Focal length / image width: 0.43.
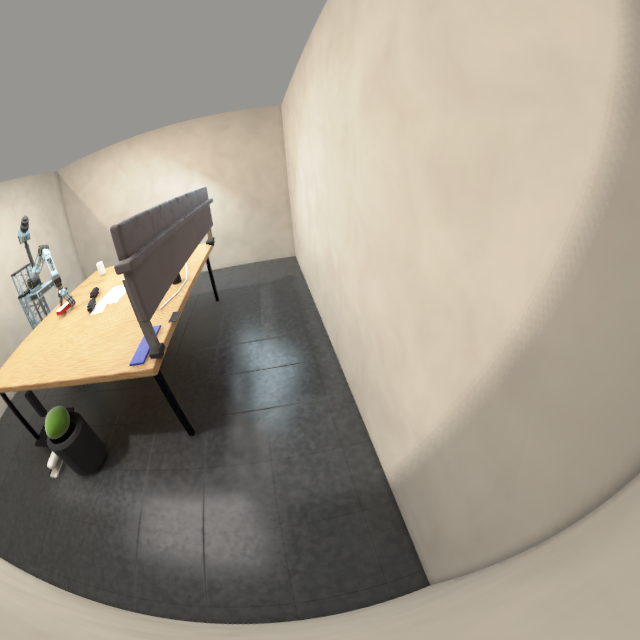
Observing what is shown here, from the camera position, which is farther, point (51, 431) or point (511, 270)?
point (51, 431)

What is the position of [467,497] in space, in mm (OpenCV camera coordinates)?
(437, 526, 626)

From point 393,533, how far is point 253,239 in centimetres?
440.0

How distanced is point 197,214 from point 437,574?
3102mm

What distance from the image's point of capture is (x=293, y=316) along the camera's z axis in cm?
303.2

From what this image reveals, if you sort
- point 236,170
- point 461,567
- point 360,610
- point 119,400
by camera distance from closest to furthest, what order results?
point 461,567 < point 360,610 < point 119,400 < point 236,170

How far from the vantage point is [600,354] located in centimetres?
25.6

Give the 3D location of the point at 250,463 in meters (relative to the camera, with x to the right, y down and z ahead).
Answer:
(-0.439, 0.906, 1.559)

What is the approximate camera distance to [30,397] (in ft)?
4.421

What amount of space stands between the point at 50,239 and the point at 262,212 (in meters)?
3.778

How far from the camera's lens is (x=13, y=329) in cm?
206.7

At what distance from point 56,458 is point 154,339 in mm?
1594

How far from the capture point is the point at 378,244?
3.513 ft

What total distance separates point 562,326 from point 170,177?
4831mm

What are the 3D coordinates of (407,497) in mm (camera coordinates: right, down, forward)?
(425, 861, 1114)

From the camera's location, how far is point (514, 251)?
41.4 centimetres

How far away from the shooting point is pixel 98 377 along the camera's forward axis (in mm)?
1171

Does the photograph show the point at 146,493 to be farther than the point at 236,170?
No

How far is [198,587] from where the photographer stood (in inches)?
33.47

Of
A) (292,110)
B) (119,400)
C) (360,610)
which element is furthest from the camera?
(292,110)

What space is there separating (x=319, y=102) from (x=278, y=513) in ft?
8.210

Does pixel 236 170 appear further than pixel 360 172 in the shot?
Yes

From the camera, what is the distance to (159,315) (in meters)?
1.684
